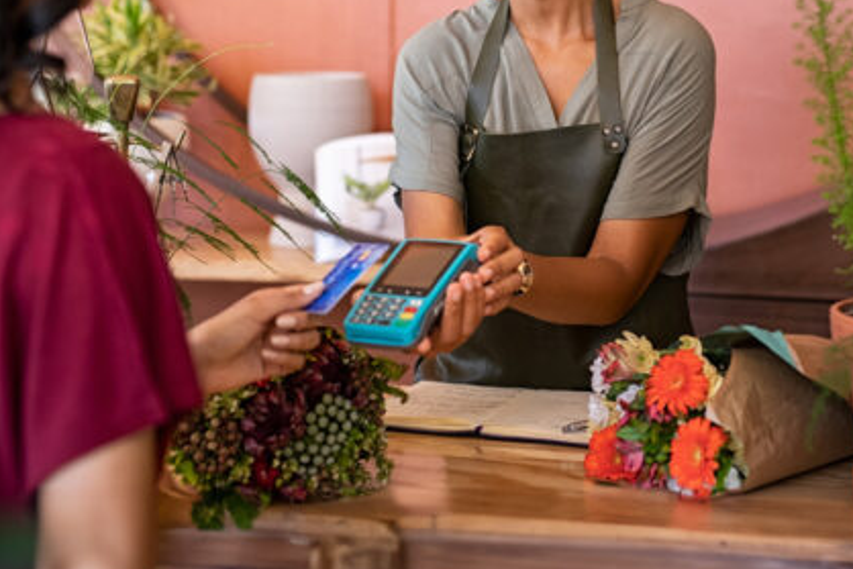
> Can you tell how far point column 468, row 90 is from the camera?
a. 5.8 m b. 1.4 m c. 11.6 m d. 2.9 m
d. 2.9 m
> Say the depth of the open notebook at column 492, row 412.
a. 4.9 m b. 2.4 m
b. 2.4 m
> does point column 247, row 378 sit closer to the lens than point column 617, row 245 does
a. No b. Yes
b. Yes
